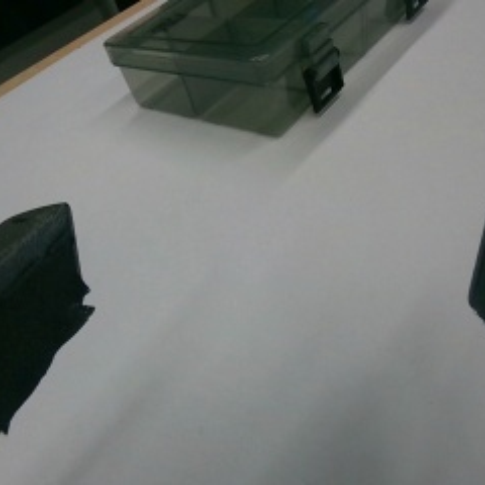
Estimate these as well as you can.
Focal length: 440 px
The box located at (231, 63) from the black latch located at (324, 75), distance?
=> 53 mm.
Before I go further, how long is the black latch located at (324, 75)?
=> 39 mm.
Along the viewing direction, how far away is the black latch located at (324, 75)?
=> 237 mm.
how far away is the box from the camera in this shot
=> 218 mm.
